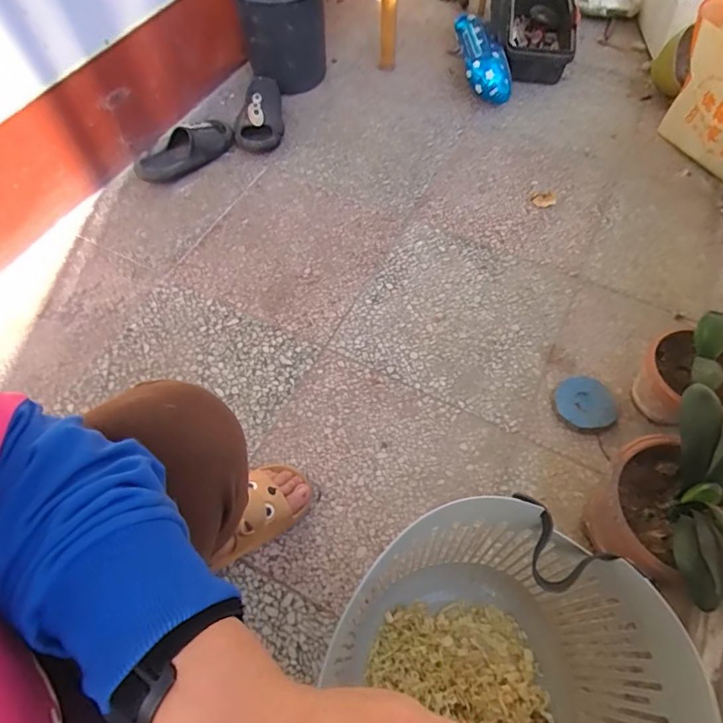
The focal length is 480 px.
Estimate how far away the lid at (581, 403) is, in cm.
85.5
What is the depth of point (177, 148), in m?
1.16
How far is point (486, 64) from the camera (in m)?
1.38
